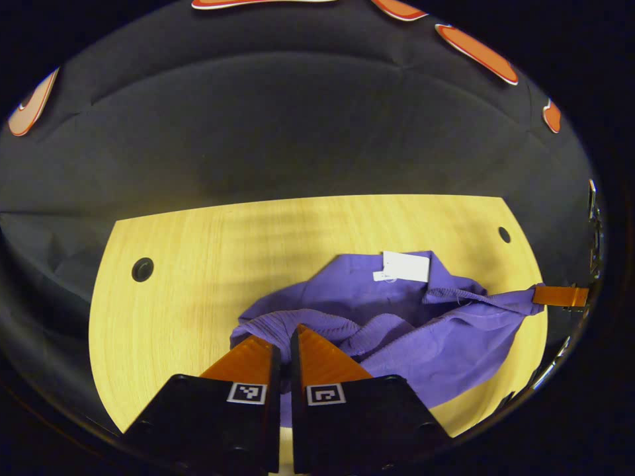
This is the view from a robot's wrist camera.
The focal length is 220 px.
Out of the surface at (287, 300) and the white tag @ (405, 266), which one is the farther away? The white tag @ (405, 266).
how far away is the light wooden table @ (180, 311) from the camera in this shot 279 millimetres.
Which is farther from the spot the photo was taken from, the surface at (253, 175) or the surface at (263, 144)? The surface at (253, 175).
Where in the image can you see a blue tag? No blue tag in this image.
